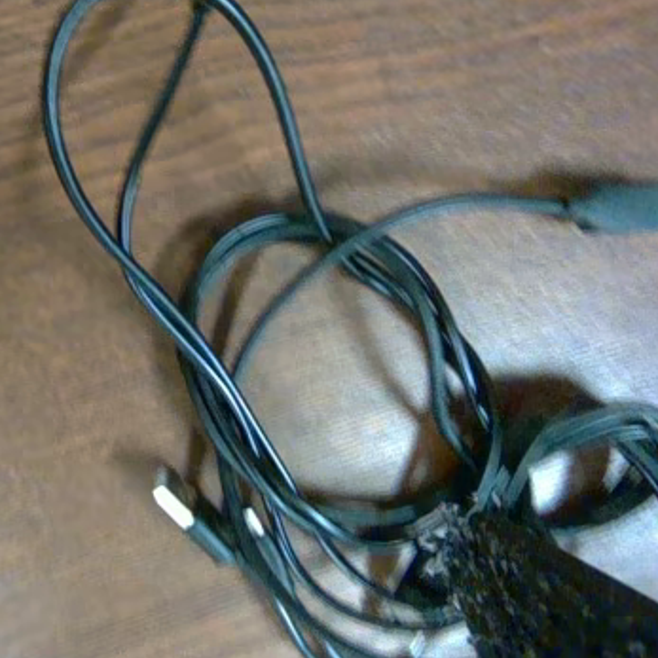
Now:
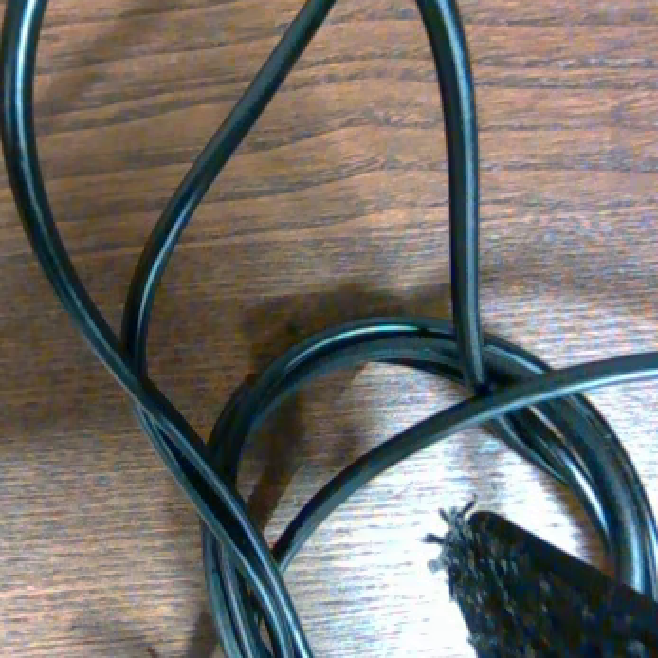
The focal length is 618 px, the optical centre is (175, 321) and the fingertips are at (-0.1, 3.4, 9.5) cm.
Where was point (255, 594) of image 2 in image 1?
[223, 400]
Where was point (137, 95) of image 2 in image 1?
[90, 103]
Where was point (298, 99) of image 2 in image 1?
[191, 89]
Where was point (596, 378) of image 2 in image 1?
[396, 227]
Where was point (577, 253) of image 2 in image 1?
[376, 156]
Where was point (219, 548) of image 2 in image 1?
[196, 377]
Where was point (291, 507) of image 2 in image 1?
[234, 347]
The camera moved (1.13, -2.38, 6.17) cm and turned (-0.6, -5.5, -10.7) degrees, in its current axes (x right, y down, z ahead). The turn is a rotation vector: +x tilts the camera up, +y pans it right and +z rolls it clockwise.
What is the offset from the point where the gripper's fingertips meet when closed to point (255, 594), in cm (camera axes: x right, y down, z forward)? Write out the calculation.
Same point in image 1: (223, 400)
Lens distortion: small
Without the rotation = (223, 400) rotated by (0.6, 5.5, 10.7) degrees = (268, 407)
Shift in y = 407 - 594 = -187 px
Pixels from centre = 407 - 321 = 86 px
Depth = (focal length × move down - pixels from centre × move ahead) / shift = (618 × (-2.38) - 86 × 6.17) / (-187) = (-1470.84 - 530.62) / (-187) = -2001.46 / (-187) = 10.7 cm
Right of the camera = (x - centre x) × depth / focal length = (255 - 175) × 10.7 / 618 = 1.4 cm
Down from the camera = (y - centre y) × depth / focal length = (594 - 321) × 10.7 / 618 = 4.7 cm
From the fingertips = (right, down, depth) - fingertips = (1.4, 4.7, 10.7) - (-0.1, 3.4, 9.5) = (1.5, 1.3, 1.2) cm
If I closed now, would that point be between the fingertips? maybe
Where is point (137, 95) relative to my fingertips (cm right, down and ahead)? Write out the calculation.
Same point in image 1: (90, 103)
Lens distortion: small
Without the rotation = (90, 103) rotated by (0.6, 5.5, 10.7) degrees = (192, 90)
Shift in x = 192 - 137 = 55 px
Pixels from centre = 192 - 175 = 17 px
Depth = (focal length × move right - pixels from centre × move ahead) / shift = (618 × 1.13 - 17 × 6.17) / 55 = (698.34 - 104.89) / 55 = 593.45 / 55 = 10.8 cm
Right of the camera = (x - centre x) × depth / focal length = (137 - 175) × 10.8 / 618 = -0.7 cm
Down from the camera = (y - centre y) × depth / focal length = (95 - 321) × 10.8 / 618 = -3.9 cm
From the fingertips = (right, down, depth) - fingertips = (-0.7, -3.9, 10.8) - (-0.1, 3.4, 9.5) = (-0.6, -7.3, 1.3) cm
If I closed now, would that point be between the fingertips? no
